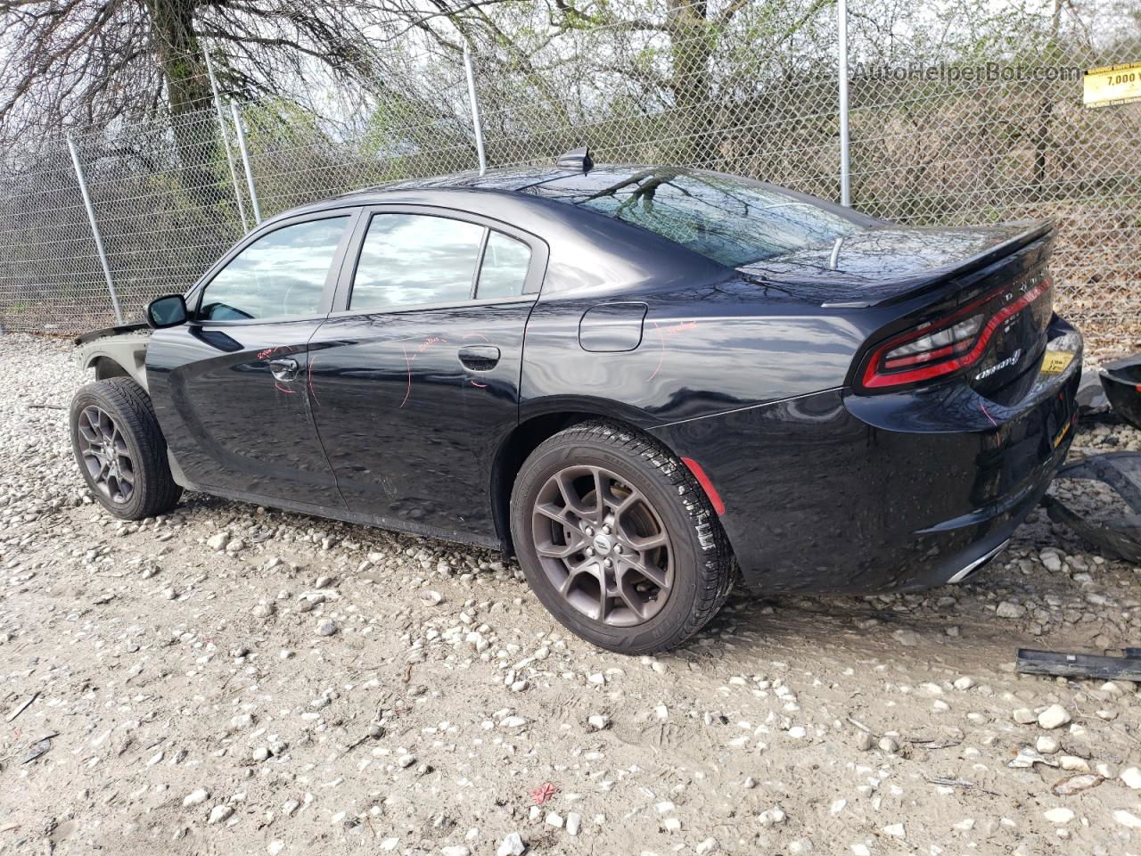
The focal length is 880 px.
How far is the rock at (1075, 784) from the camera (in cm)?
207.0
